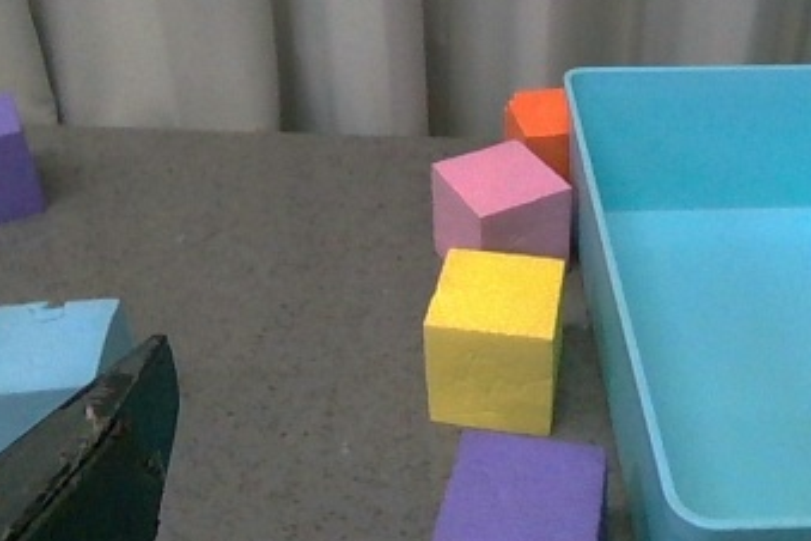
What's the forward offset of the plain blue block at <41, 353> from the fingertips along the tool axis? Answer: 9.4 inches
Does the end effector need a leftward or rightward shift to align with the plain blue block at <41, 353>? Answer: left
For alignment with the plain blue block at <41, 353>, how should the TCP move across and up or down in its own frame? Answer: left by 7.8 inches / down by 8.6 inches
